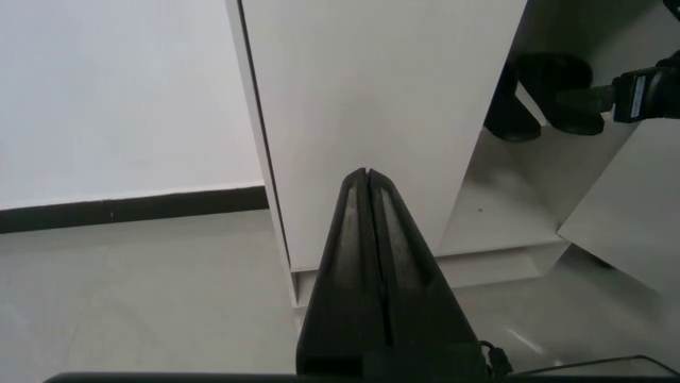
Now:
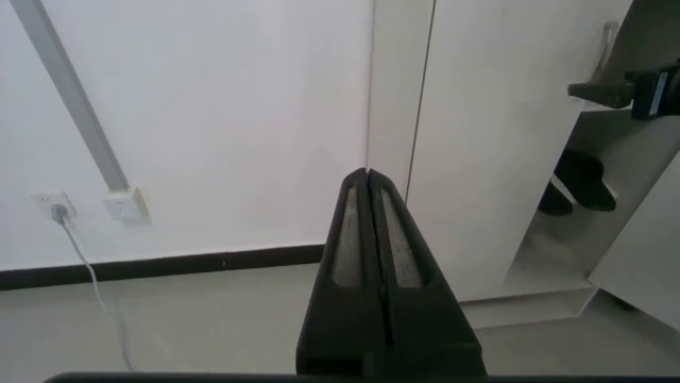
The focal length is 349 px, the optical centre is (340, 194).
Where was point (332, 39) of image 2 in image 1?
out of view
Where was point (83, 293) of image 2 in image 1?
out of view
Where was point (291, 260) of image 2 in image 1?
[191, 210]
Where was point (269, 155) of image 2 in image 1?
[116, 60]
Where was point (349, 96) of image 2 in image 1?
out of view
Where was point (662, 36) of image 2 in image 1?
out of view
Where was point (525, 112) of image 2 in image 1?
out of view
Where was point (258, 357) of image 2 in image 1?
[129, 332]
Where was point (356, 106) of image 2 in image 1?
out of view
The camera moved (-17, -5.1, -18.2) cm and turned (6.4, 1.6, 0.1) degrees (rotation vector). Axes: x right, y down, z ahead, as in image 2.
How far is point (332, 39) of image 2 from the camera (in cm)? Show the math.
Same point in image 1: out of view, so can't triangulate
Depth ≈ 53.7 cm
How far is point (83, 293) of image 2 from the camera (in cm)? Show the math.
Same point in image 1: out of view, so can't triangulate
Depth ≈ 72.7 cm
